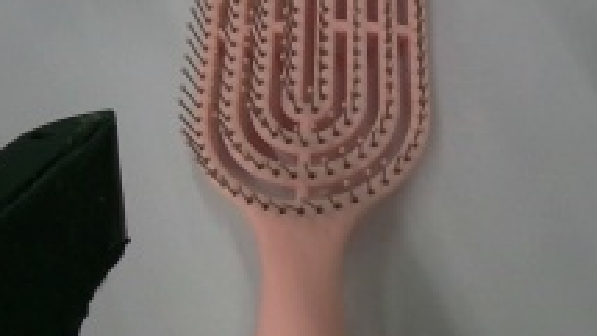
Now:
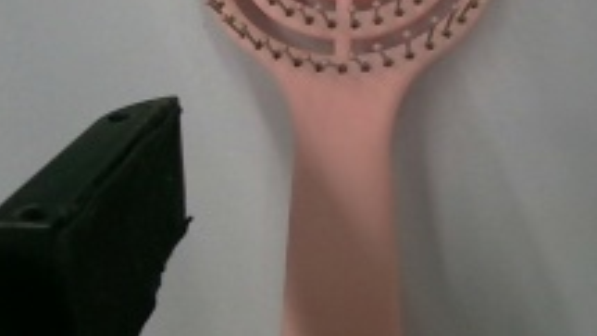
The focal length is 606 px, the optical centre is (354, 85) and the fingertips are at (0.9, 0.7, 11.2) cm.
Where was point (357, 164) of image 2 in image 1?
[312, 287]
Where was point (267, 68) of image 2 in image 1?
[242, 212]
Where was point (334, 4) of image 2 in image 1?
[296, 159]
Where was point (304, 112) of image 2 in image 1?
[269, 246]
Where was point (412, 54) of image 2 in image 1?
[357, 198]
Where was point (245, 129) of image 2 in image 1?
[223, 264]
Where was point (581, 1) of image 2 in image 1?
[497, 155]
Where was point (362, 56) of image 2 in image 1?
[316, 201]
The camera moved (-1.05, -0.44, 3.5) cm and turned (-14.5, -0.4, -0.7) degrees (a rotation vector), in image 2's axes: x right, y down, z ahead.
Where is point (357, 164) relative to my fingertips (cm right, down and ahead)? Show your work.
Same point in image 1: (312, 287)
Lens distortion: small
Without the rotation = (312, 287) rotated by (14.5, 0.4, 0.7) degrees = (317, 126)
Disparity in x = 317 - 357 = -40 px
Pixels from centre = 317 - 354 = -37 px
Depth = (focal length * move right - pixels from centre * move ahead) / disparity = (606 * (-1.05) - (-37) * 3.5) / (-40) = (-636.3 - (-129.5)) / (-40) = -506.8 / (-40) = 12.7 cm
Right of the camera = (x - centre x) * depth / focal length = (357 - 354) * 12.7 / 606 = 0.1 cm
Down from the camera = (y - centre y) * depth / focal length = (164 - 85) * 12.7 / 606 = 1.7 cm
Offset = (right, down, depth) - fingertips = (0.1, 1.7, 12.7) - (0.9, 0.7, 11.2) = (-0.8, 1.0, 1.5) cm
Between the fingers? maybe
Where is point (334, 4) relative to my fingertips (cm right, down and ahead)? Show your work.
Same point in image 1: (296, 159)
Lens distortion: small
Without the rotation = (296, 159) rotated by (14.5, 0.4, 0.7) degrees = (300, 4)
Disparity in x = 300 - 334 = -34 px
Pixels from centre = 300 - 354 = -54 px
Depth = (focal length * move right - pixels from centre * move ahead) / disparity = (606 * (-1.05) - (-54) * 3.5) / (-34) = (-636.3 - (-189)) / (-34) = -447.3 / (-34) = 13.2 cm
Right of the camera = (x - centre x) * depth / focal length = (334 - 354) * 13.2 / 606 = -0.4 cm
Down from the camera = (y - centre y) * depth / focal length = (4 - 85) * 13.2 / 606 = -1.8 cm
Offset = (right, down, depth) - fingertips = (-0.4, -1.8, 13.2) - (0.9, 0.7, 11.2) = (-1.3, -2.5, 2.0) cm
Between the fingers? no
